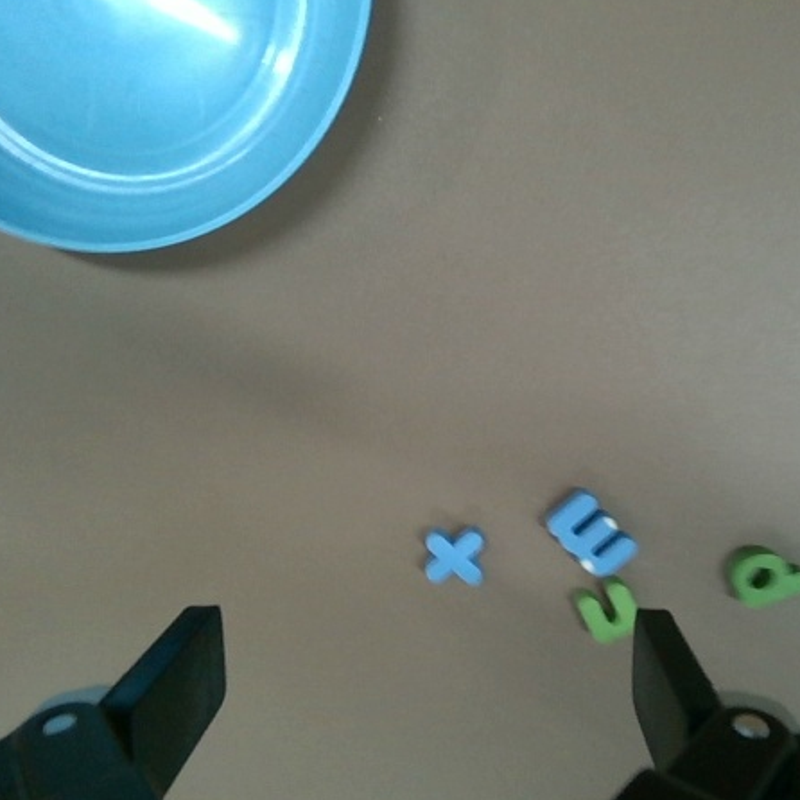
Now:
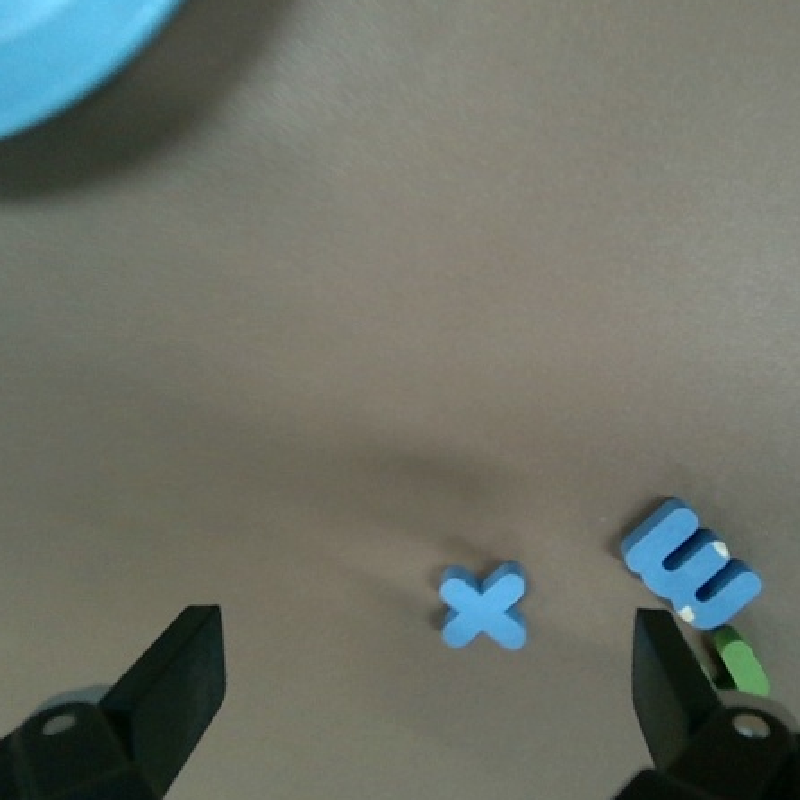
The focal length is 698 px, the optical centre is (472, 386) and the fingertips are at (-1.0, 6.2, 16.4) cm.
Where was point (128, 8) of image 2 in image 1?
[267, 175]
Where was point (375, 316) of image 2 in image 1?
[394, 359]
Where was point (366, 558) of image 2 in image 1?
[377, 519]
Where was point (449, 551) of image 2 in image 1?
[432, 517]
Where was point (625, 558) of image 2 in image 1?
[548, 526]
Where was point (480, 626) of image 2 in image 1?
[452, 568]
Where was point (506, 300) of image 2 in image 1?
[482, 353]
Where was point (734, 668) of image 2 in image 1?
[617, 603]
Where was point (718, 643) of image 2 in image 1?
[606, 585]
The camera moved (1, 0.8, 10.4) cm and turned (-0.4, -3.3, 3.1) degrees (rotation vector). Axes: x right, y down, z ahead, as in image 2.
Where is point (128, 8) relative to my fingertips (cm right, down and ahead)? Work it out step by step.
In image 1: (267, 175)
Lens distortion: small
Without the rotation = (267, 175) rotated by (0.4, 3.3, -3.1) degrees = (299, 183)
Shift in y = 183 - 8 = 175 px
Pixels from centre = 183 - 386 = -203 px
Depth = (focal length * move down - pixels from centre * move ahead) / shift = (698 * 0.8 - (-203) * 10.4) / 175 = (558.4 - (-2111.2)) / 175 = 2669.6 / 175 = 15.3 cm
Right of the camera = (x - centre x) * depth / focal length = (128 - 472) * 15.3 / 698 = -7.5 cm
Down from the camera = (y - centre y) * depth / focal length = (8 - 386) * 15.3 / 698 = -8.3 cm
Offset = (right, down, depth) - fingertips = (-7.5, -8.3, 15.3) - (-1.0, 6.2, 16.4) = (-6.5, -14.5, -1.1) cm
Would the fingertips close on that exact spot? no
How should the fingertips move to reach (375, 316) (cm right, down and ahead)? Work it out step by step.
In image 1: (394, 359)
Lens distortion: small
Without the rotation = (394, 359) rotated by (0.4, 3.3, -3.1) degrees = (433, 357)
Shift in x = 433 - 375 = 58 px
Pixels from centre = 433 - 472 = -39 px
Depth = (focal length * move right - pixels from centre * move ahead) / shift = (698 * 1 - (-39) * 10.4) / 58 = (698 - (-405.6)) / 58 = 1103.6 / 58 = 19.0 cm
Right of the camera = (x - centre x) * depth / focal length = (375 - 472) * 19.0 / 698 = -2.6 cm
Down from the camera = (y - centre y) * depth / focal length = (316 - 386) * 19.0 / 698 = -1.9 cm
Offset = (right, down, depth) - fingertips = (-2.6, -1.9, 19.0) - (-1.0, 6.2, 16.4) = (-1.6, -8.1, 2.6) cm
Would the fingertips close on that exact spot? no
